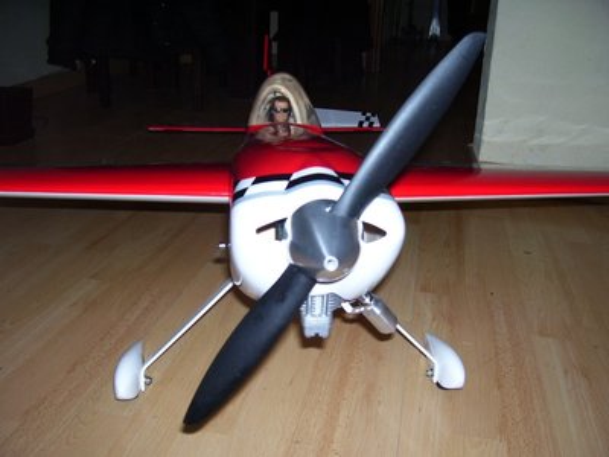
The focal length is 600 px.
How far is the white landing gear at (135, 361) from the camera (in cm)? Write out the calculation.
Opposite edges: (227, 280), (124, 400)
True size ≈ 20.6 cm
Size in the image = √((227 - 124)² + (400 - 280)²) = 158 px
Distance from the camera = focal length × true size / size in the image = 600 × 20.6 / 158 = 78.2 cm
